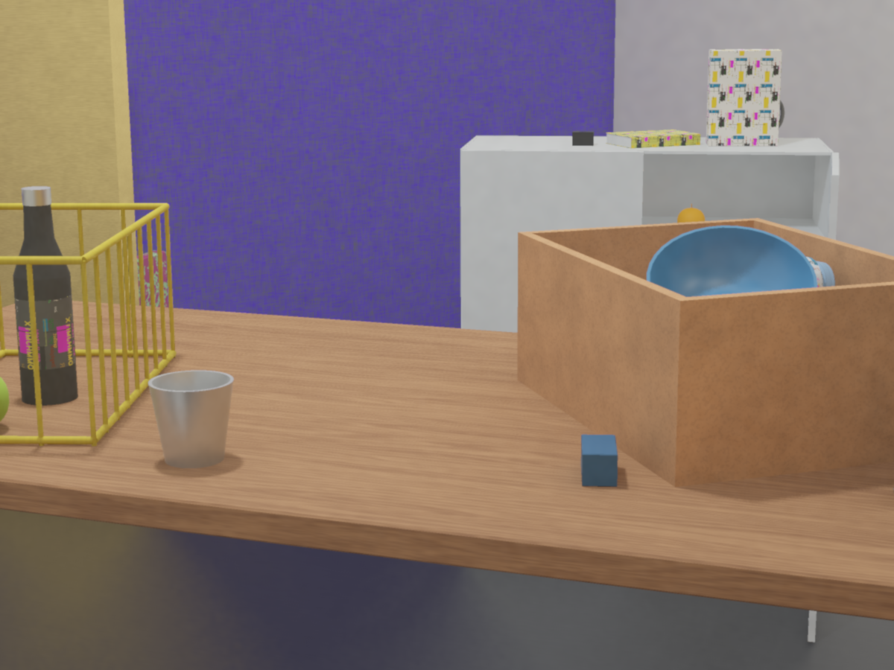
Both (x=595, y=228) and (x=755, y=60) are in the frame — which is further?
(x=755, y=60)

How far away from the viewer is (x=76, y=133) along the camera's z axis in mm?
3724

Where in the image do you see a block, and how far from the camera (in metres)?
(599, 461), 1.351 metres

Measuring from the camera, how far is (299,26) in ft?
17.07

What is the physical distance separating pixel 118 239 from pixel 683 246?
576 mm

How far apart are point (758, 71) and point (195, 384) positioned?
220.4 centimetres

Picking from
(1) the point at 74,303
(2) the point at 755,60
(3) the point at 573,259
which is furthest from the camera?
(2) the point at 755,60

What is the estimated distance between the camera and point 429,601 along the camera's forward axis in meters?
3.32

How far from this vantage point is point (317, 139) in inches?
209.78

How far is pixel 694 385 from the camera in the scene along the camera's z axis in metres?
1.34

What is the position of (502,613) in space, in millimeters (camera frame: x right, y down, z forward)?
(119, 597, 3256)

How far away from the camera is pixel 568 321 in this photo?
1.56 m

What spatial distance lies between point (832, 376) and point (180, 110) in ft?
12.76

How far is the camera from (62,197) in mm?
3777

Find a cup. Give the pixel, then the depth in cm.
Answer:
(192,416), 139.6 cm

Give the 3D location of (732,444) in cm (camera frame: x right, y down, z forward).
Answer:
(25.7, 9.8, 136.3)

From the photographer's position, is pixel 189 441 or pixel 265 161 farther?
pixel 265 161

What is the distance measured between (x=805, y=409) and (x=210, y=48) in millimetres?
3933

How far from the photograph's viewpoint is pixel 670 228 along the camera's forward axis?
5.680 ft
